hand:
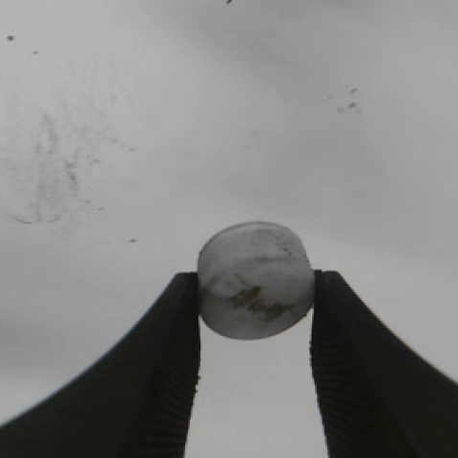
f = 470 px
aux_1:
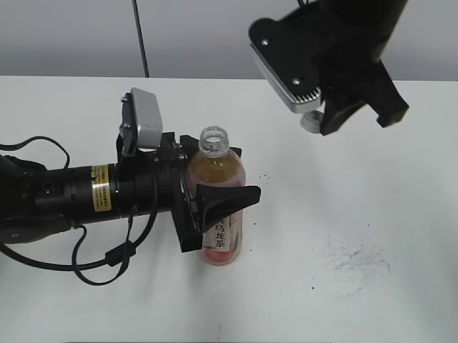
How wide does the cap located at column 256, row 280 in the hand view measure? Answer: 2.8 cm
